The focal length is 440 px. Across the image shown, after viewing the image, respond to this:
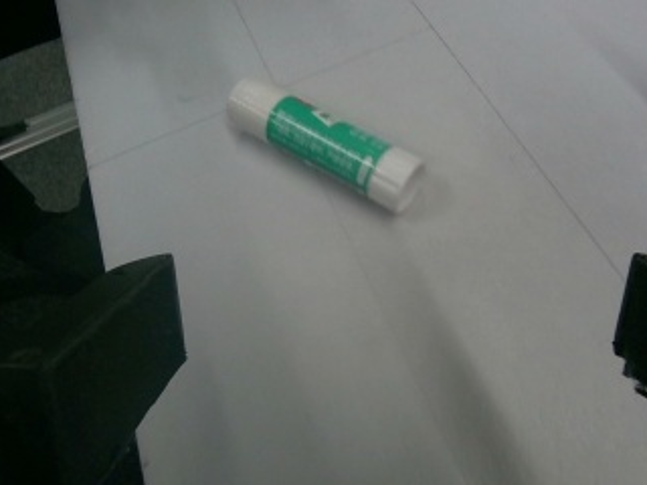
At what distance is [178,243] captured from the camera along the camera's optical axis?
20.9 cm

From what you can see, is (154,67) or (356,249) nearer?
(356,249)

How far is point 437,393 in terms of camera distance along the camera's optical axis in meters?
0.163

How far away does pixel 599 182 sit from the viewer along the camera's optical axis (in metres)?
0.184

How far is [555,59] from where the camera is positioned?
0.703 feet

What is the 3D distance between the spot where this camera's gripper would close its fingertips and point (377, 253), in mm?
78

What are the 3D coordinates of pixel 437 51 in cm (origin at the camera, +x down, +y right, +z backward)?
(-10.2, 6.1, -22.9)

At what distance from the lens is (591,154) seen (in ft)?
0.623

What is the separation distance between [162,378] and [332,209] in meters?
0.131

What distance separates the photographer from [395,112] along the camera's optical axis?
218 millimetres

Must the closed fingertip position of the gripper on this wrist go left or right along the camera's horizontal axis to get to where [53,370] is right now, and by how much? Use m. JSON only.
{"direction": "left", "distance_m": 0.050}

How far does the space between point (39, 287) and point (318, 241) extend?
0.160 meters

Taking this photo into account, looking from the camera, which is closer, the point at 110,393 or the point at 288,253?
the point at 110,393

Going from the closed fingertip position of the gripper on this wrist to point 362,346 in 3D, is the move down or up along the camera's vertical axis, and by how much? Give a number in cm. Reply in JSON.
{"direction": "down", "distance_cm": 3.5}

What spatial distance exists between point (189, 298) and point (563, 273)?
0.520ft

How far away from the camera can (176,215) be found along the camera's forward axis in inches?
8.50

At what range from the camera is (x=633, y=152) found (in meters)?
0.187

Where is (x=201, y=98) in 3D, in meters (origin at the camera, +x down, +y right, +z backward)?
(-0.078, -0.066, -0.243)

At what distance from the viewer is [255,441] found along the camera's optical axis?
0.553 feet

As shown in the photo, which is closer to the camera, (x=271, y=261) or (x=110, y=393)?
(x=110, y=393)

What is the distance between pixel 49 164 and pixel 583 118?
1.147 metres

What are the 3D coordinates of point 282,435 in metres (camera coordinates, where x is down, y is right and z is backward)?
(0.073, -0.015, -0.168)

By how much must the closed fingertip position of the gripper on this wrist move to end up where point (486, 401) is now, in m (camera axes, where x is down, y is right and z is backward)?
(0.053, 0.043, -0.047)

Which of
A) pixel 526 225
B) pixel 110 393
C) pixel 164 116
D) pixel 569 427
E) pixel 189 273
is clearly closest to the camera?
pixel 110 393

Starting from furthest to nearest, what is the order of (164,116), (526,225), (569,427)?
(164,116)
(526,225)
(569,427)

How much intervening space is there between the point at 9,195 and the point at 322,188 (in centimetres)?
34.7

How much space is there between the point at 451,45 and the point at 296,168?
0.356 feet
